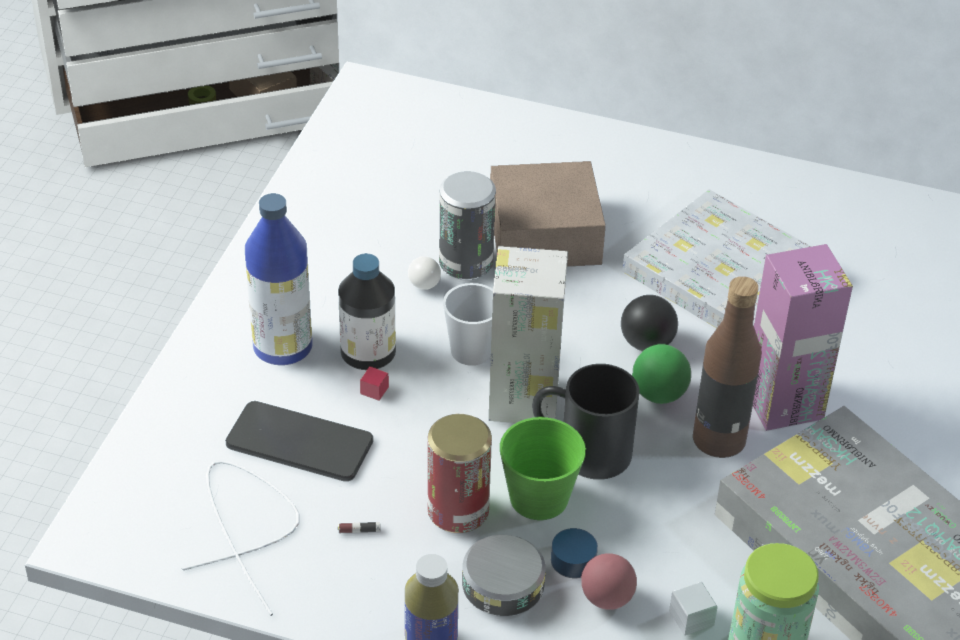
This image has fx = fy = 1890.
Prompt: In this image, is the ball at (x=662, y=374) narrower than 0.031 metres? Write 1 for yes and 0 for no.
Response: 0

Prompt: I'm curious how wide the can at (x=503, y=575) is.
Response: 0.08 metres

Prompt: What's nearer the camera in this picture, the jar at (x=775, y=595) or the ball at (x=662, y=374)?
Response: the jar

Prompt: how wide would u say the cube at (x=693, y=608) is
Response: 0.05 metres

